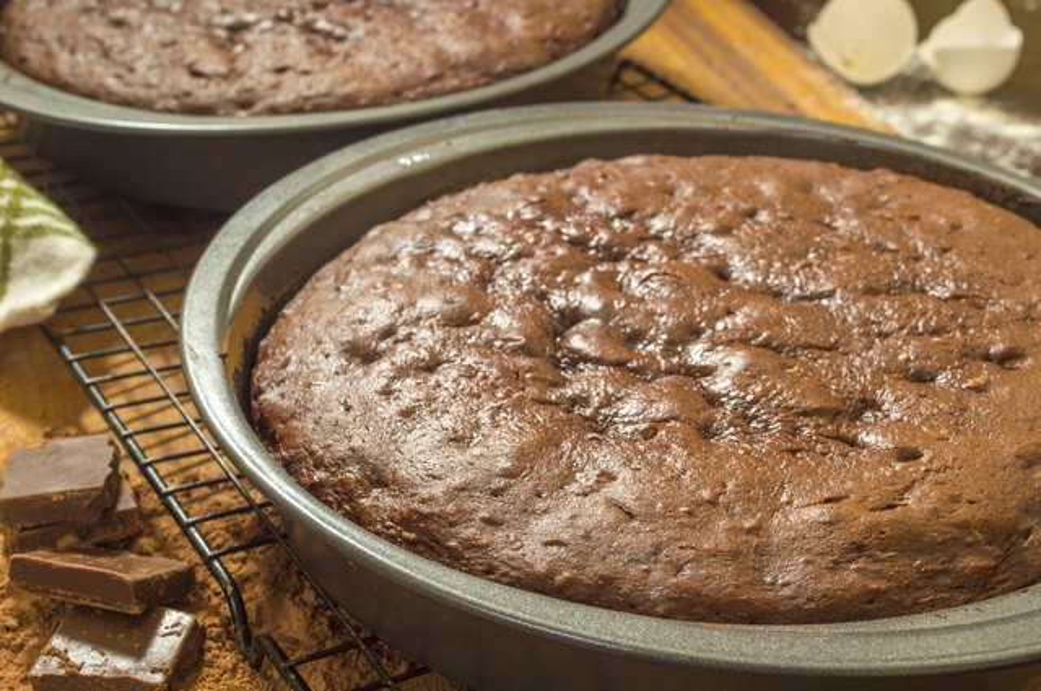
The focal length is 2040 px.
The photo places the chocolate chunk at (103, 578) at a depth of 45cm.
The distance separating the chocolate chunk at (103, 578) and point (480, 530) is roughly 9cm.
In camera coordinates, point (480, 530) has a depth of 42cm.
Seen from the camera, point (248, 452) lies at a depth of 43cm.
Judging by eye, point (583, 325) is 47cm from the camera.
Point (324, 382) has a depth from the camera of 46cm.
Point (583, 325) lies at a distance from point (248, 452) of about 9cm.
